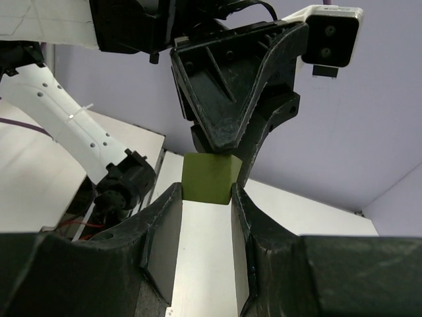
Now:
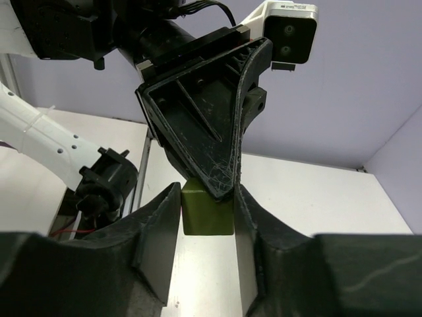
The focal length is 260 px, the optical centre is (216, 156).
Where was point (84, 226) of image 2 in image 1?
[94, 220]
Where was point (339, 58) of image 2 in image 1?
[353, 105]
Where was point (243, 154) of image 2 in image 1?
[249, 178]
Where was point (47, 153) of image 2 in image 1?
[80, 145]
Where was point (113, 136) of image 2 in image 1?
[133, 141]
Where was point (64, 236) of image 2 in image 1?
[73, 227]
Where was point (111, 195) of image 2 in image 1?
[130, 194]
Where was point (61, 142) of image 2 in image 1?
[95, 137]
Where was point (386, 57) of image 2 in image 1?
[395, 111]
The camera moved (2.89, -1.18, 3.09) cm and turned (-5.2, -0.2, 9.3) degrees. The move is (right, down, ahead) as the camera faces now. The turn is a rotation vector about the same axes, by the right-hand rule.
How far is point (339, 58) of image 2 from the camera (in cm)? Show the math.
Match in image 1: (353, 105)
Lens distortion: small
With the camera's turn undone = (353, 105) rotated by (5.2, 0.2, -9.3) degrees = (346, 58)
Shift in x = 346 - 339 = 7 px, too small to triangulate
Depth ≈ 61.4 cm
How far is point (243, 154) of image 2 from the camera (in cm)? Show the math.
Match in image 1: (249, 178)
Lens distortion: small
With the camera's turn undone = (249, 178) rotated by (5.2, 0.2, -9.3) degrees = (251, 149)
Shift in x = 251 - 243 = 8 px, too small to triangulate
Depth ≈ 73.2 cm
